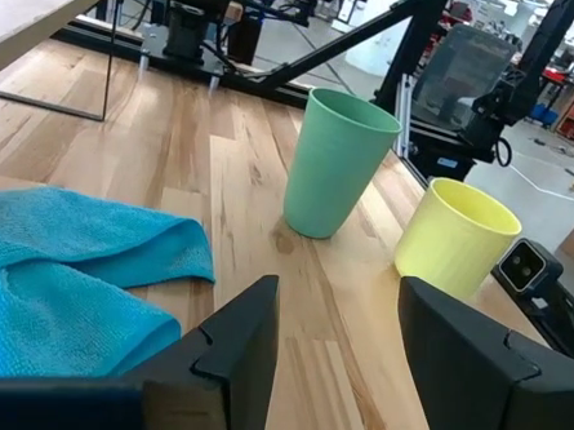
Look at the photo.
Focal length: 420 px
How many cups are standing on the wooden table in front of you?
There are two cups on the table.

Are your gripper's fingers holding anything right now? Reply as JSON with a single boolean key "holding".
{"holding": false}

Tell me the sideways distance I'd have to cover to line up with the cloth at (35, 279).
Left: 15.3 cm

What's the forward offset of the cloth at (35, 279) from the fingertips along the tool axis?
9.6 cm

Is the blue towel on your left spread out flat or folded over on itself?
The blue towel is folded over on itself.

